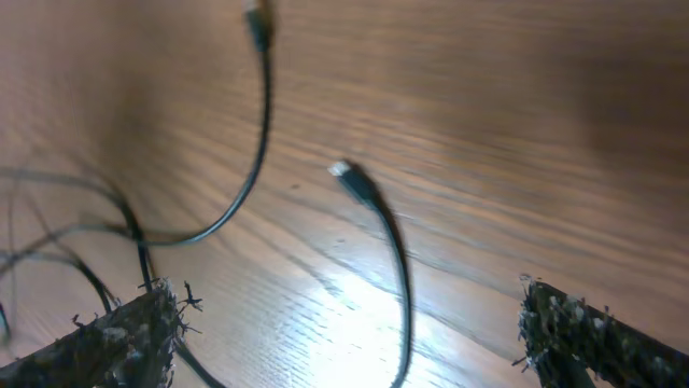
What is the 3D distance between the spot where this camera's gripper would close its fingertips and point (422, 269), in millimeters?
99

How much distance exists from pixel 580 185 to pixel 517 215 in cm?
2.9

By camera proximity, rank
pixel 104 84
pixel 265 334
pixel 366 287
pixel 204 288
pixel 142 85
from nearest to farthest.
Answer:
pixel 366 287, pixel 265 334, pixel 204 288, pixel 142 85, pixel 104 84

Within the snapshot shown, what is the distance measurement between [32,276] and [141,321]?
387 millimetres

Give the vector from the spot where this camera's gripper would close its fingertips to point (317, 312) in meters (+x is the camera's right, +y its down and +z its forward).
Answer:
(-0.015, 0.038, 0.117)

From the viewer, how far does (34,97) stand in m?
0.34

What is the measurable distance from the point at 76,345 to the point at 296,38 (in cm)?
19.2

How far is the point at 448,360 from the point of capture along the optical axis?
179 millimetres

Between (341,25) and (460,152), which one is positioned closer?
(460,152)

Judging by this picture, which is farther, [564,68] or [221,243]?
[221,243]

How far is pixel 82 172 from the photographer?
0.31 meters

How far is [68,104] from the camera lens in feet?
1.04

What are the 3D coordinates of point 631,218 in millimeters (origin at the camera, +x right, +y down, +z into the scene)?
(122, 11, 145)

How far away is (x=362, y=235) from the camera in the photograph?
19.8 cm

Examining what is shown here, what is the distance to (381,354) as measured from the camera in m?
0.20

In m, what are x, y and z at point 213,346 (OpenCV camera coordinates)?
(-0.092, 0.111, 0.249)

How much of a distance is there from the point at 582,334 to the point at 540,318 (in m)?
0.01

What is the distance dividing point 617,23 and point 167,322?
0.658ft

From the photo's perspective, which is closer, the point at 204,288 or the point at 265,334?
the point at 265,334

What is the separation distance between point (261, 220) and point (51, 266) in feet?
0.86

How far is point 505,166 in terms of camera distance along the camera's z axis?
16.5 centimetres

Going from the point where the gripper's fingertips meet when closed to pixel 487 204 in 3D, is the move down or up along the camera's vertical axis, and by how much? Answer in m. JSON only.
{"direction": "up", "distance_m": 0.029}

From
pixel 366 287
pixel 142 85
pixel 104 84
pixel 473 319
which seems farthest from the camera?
pixel 104 84

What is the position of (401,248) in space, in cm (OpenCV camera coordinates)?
(3.2, 3.0, 18.8)

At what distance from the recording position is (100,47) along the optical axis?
0.30 m

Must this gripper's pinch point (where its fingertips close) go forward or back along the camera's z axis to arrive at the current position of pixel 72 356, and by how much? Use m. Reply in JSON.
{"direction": "back", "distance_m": 0.030}

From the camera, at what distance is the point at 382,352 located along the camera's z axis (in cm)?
19.4
